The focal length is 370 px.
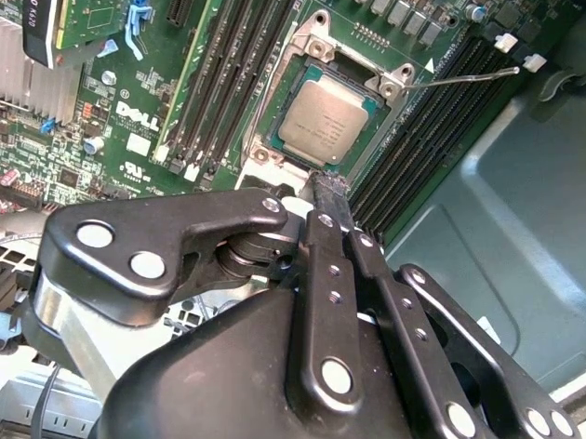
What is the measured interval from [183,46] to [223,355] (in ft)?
0.61

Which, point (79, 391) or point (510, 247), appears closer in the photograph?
point (510, 247)

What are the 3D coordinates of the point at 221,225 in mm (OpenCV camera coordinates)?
(-18, 2, 95)

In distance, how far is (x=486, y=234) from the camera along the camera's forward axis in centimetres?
19.1

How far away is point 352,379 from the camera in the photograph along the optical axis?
64 mm

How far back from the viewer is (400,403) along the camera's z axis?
2.91 inches

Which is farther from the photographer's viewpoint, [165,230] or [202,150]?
[202,150]

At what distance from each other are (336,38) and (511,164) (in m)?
0.12

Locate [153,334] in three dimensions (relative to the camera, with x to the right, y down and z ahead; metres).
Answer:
(-0.027, 0.022, 0.071)

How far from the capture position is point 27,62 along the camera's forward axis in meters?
0.20

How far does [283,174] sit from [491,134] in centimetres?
13.1

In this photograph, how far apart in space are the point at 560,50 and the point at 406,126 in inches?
3.42

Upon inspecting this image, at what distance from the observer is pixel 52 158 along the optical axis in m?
0.24

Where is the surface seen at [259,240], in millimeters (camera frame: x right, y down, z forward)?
(-10, 6, 109)

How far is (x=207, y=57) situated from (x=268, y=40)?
0.112ft

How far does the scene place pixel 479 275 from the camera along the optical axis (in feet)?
0.61

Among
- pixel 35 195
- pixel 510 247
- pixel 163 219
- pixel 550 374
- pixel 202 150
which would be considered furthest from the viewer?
pixel 35 195

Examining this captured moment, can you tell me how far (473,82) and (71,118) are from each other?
0.780ft

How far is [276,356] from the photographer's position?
6.9 cm

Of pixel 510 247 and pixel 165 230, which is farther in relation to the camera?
pixel 510 247

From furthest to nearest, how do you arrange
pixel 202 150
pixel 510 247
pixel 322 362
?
1. pixel 202 150
2. pixel 510 247
3. pixel 322 362

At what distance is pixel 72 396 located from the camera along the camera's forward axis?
24.4 cm

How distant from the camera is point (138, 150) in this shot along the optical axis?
0.23 metres
